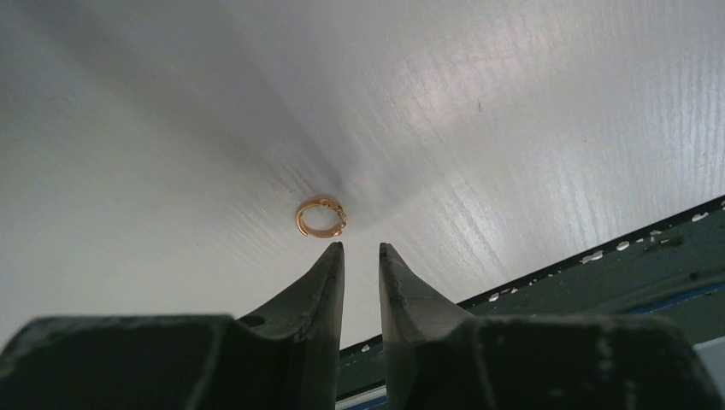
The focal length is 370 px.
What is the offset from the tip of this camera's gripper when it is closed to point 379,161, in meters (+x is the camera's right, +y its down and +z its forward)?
(0.007, -0.035, -0.007)

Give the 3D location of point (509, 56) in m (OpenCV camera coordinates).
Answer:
(0.048, -0.050, 0.121)

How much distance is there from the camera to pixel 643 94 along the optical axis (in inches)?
5.19

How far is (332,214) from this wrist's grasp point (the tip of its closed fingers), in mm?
20

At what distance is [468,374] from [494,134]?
0.120m

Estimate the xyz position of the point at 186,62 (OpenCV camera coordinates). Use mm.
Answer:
(-57, -46, 116)

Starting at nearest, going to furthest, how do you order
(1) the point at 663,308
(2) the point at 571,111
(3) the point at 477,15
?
(3) the point at 477,15
(2) the point at 571,111
(1) the point at 663,308

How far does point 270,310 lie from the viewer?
80 mm

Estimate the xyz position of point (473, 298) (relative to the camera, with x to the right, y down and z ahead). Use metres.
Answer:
(0.059, 0.050, 0.199)

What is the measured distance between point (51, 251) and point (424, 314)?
17.3 centimetres

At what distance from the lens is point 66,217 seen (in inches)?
5.91

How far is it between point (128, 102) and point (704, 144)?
0.218m

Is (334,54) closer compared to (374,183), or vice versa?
(334,54)

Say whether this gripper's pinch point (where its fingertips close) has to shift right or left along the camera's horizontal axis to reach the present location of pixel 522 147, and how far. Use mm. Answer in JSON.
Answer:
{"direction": "right", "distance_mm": 63}

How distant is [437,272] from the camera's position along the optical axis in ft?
0.603

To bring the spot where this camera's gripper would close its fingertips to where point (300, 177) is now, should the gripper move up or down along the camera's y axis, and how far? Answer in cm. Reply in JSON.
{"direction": "up", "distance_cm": 2.9}

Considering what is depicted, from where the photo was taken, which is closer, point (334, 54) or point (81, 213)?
point (334, 54)

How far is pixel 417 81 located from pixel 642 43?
0.075 metres

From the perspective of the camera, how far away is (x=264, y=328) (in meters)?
0.068

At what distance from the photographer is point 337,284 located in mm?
107

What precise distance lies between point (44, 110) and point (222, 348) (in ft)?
0.456

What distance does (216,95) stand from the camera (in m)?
0.123

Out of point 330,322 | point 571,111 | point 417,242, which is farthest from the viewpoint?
point 417,242

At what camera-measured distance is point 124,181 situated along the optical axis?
0.141 m

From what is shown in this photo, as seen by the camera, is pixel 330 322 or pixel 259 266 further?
pixel 259 266

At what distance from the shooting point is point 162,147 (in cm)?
13.3

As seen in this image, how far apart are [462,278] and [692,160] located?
11.0 cm
